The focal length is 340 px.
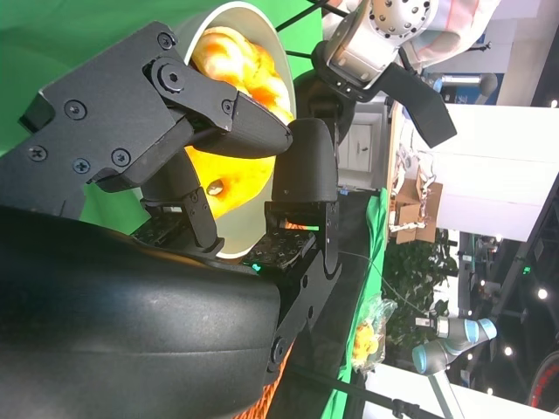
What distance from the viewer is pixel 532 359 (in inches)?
171.73

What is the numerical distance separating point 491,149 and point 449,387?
4.695 ft

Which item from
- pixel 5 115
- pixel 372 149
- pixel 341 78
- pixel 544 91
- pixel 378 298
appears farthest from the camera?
pixel 544 91

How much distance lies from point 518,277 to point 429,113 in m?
5.12

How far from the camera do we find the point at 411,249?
3909mm

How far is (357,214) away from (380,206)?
101 millimetres

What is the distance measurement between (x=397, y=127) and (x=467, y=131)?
20.28 inches

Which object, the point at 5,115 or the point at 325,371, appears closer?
the point at 5,115

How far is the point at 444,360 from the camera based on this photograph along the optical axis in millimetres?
1452

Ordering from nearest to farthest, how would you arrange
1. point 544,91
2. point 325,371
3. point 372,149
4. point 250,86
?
1. point 250,86
2. point 325,371
3. point 372,149
4. point 544,91

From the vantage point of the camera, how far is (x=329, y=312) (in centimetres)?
104.5

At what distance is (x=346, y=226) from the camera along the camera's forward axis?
1.25 meters

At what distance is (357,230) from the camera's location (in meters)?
1.24

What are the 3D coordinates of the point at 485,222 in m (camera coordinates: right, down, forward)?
(1.425, 0.098, 2.389)

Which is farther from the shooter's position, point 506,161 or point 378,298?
point 506,161

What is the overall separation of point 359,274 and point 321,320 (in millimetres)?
204

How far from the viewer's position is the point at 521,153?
6.736 feet

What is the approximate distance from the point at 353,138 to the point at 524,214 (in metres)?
1.30

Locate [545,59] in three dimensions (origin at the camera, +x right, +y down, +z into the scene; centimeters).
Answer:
(302.0, -172.0, 388.4)

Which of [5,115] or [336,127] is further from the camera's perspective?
[336,127]

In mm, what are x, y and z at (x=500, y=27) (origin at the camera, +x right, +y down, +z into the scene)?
(2467, -2062, 3822)

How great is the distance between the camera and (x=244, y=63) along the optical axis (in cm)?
25.3

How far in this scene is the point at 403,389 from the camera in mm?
1716
